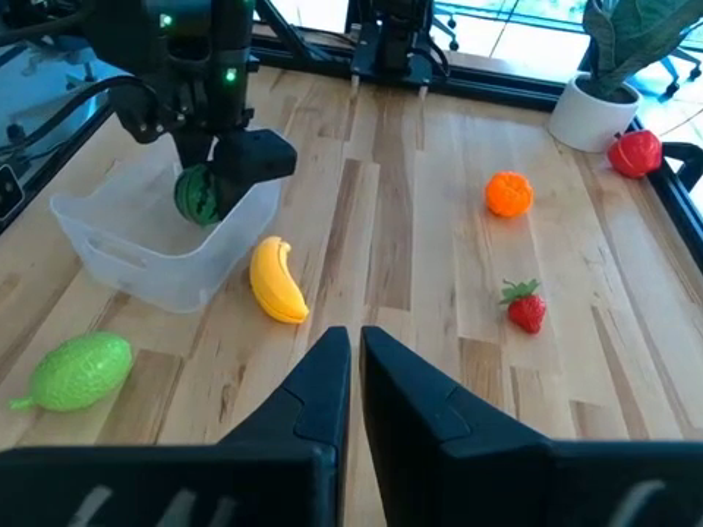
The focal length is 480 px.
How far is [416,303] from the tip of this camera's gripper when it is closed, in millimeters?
354

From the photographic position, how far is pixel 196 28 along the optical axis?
28.7 cm

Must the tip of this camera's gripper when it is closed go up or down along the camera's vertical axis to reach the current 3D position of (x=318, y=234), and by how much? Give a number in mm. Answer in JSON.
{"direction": "up", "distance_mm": 49}

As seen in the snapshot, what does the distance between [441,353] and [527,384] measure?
2.96 inches

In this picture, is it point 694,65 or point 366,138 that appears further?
point 694,65

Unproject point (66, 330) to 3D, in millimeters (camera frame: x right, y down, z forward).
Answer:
(-235, 55, 372)

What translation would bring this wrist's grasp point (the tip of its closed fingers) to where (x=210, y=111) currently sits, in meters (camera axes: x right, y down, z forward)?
(-0.105, -0.131, 0.232)

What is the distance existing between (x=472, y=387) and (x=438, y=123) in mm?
423

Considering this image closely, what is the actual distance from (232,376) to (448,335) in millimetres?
195

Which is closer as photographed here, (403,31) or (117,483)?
(117,483)

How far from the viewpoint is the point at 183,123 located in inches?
13.49

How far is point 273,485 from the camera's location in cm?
3.5

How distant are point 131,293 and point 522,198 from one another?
0.425 meters

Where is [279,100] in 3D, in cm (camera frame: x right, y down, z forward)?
(-10.5, -23.5, 67.8)

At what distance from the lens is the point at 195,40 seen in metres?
0.294

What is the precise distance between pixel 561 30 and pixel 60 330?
3.617 metres

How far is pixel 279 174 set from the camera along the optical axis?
0.366 metres

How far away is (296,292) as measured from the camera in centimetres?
41.2

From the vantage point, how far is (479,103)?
30.04 inches

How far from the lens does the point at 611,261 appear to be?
54.7cm

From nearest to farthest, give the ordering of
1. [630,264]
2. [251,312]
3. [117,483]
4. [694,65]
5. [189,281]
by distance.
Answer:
[117,483]
[189,281]
[251,312]
[630,264]
[694,65]

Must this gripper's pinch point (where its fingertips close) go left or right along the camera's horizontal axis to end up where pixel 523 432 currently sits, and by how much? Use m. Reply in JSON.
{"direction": "right", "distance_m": 0.021}

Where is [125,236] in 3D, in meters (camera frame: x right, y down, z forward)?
(-0.225, -0.027, 0.454)

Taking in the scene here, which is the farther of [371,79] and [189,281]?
[371,79]

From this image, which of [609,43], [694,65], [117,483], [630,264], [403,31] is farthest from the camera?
[694,65]

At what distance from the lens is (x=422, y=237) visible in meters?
0.524

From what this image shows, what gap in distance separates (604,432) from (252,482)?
434mm
